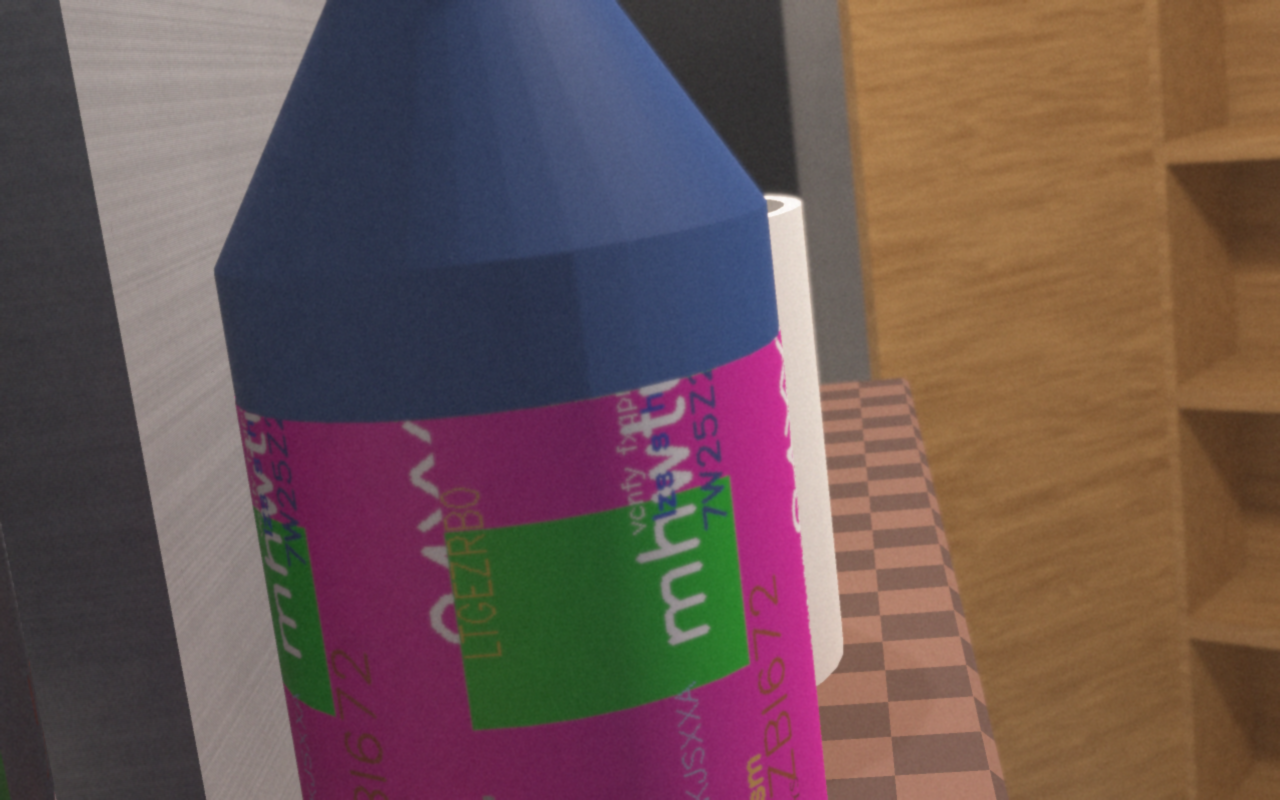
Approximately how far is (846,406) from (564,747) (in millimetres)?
371

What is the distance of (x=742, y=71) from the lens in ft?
9.239

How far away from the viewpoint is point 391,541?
0.510ft

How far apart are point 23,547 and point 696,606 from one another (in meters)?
0.102

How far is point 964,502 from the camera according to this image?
132.3 centimetres

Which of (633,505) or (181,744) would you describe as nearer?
(633,505)

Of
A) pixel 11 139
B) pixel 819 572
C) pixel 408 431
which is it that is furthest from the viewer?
pixel 819 572

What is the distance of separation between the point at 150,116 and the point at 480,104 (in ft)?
0.314

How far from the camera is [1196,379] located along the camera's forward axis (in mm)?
1435

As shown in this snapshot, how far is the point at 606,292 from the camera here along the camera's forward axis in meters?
0.152

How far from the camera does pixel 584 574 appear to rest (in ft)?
0.509

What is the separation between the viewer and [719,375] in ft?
0.526

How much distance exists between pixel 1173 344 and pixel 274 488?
52.64 inches

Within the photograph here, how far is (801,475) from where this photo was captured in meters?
0.290

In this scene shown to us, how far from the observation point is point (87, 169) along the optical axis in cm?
20.4

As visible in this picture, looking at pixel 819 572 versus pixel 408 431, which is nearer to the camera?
pixel 408 431

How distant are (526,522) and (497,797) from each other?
1.11 inches

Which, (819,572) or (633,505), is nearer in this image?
(633,505)

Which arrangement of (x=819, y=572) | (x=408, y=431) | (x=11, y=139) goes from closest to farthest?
(x=408, y=431) < (x=11, y=139) < (x=819, y=572)

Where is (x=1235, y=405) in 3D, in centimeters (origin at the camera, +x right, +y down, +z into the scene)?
(50.8, 0.5, 138.2)

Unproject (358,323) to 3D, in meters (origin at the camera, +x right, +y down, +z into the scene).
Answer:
(-0.026, -0.007, 0.151)

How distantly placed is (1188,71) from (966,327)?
32.8cm

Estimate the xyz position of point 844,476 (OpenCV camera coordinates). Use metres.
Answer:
(0.055, 0.021, 0.437)
